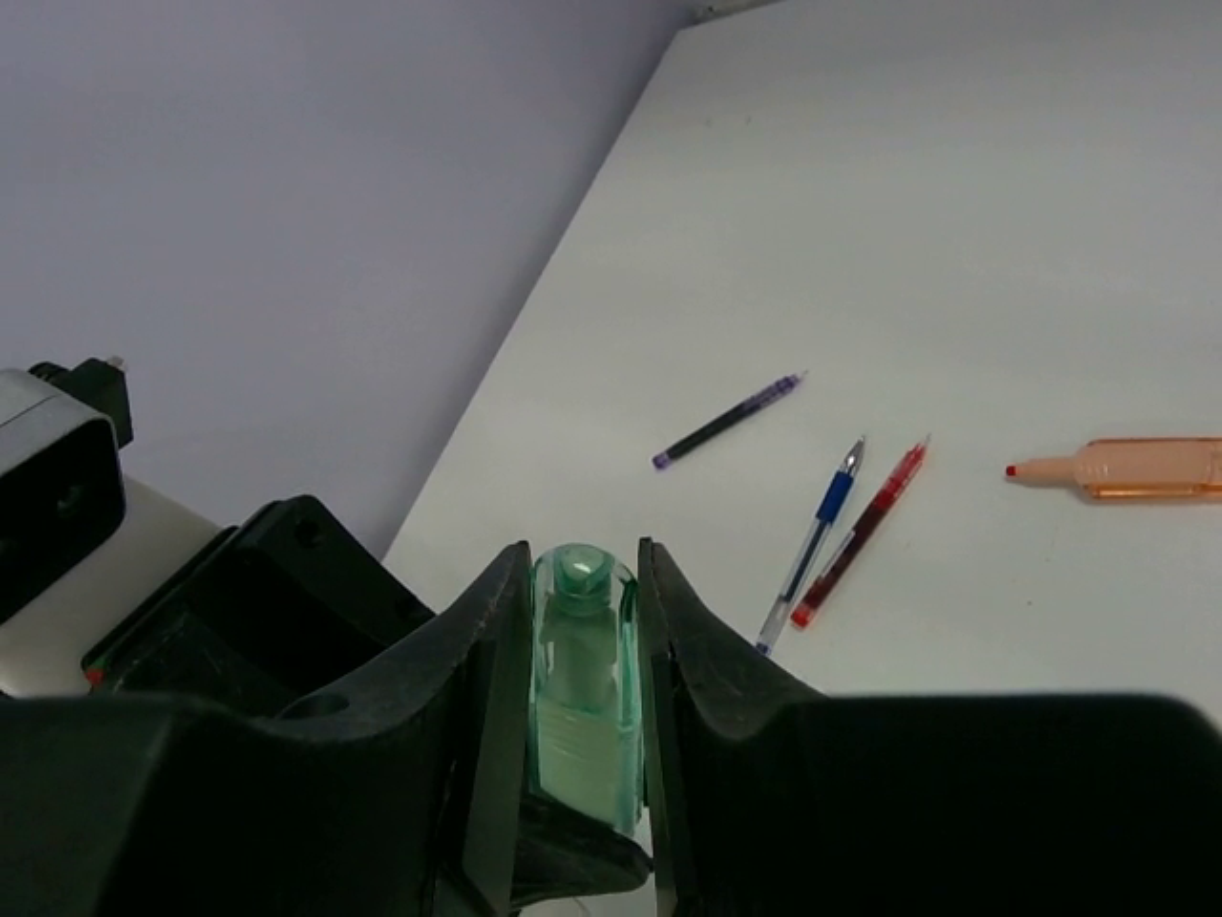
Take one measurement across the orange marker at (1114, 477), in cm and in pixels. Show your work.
Real size ≈ 2.6 cm
Edge pixels: (1114, 440), (1114, 499)
Size in pixels = 499 - 440 = 59 px
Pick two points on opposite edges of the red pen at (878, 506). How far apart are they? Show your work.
Real size ≈ 12.2 cm
Edge pixels: (794, 625), (929, 437)
Size in pixels = √((929 - 794)² + (625 - 437)²) = 231 px
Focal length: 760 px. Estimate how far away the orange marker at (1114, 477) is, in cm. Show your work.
Distance from the camera = focal length · real size / size in pixels = 760 · 2.6 / 59 = 33.5 cm
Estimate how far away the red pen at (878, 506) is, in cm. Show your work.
Distance from the camera = focal length · real size / size in pixels = 760 · 12.2 / 231 = 40.1 cm
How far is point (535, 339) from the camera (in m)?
0.702
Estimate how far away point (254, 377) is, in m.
0.636
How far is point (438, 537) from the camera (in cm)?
67.1
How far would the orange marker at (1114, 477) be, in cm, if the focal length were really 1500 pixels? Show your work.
Distance from the camera = focal length · real size / size in pixels = 1500 · 2.6 / 59 = 66.1 cm
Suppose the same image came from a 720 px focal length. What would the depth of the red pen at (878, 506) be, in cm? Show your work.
Distance from the camera = focal length · real size / size in pixels = 720 · 12.2 / 231 = 38.0 cm
